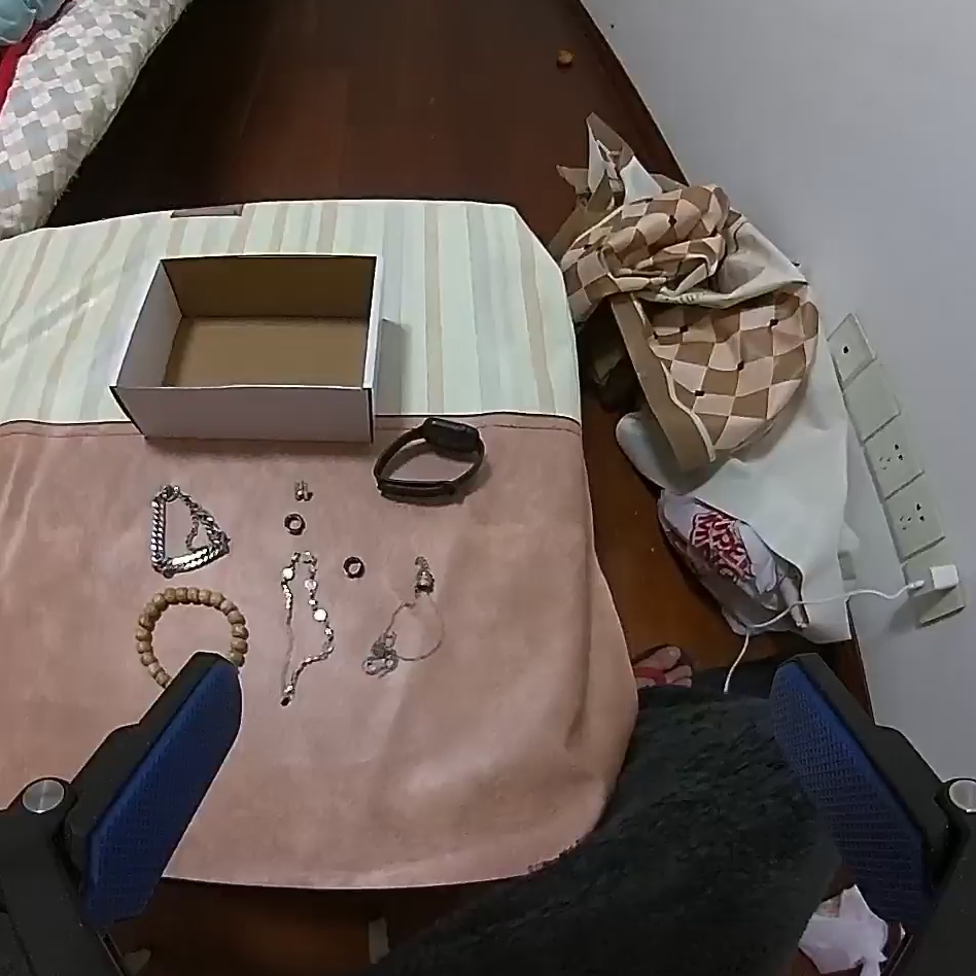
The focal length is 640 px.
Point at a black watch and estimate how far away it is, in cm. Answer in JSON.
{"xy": [455, 440], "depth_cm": 43.1}
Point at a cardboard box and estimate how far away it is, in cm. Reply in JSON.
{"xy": [243, 346], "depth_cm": 45.7}
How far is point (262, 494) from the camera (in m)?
0.41
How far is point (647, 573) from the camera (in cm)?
89.4
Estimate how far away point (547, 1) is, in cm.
177.5
